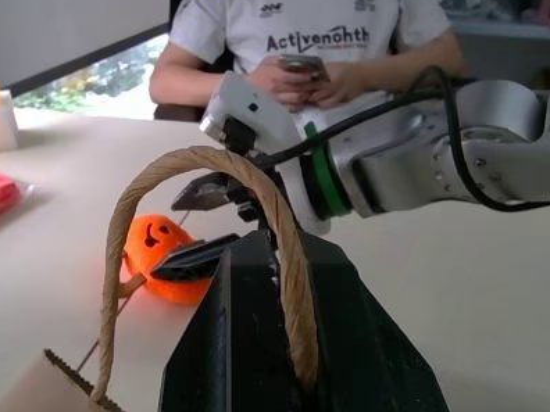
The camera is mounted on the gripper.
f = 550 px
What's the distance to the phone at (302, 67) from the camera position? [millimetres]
936mm

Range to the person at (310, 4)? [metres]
1.070m

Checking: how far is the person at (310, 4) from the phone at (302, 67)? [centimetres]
20.5cm

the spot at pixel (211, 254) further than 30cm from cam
yes

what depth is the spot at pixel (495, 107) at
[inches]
11.4in

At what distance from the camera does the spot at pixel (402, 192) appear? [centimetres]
32.9cm

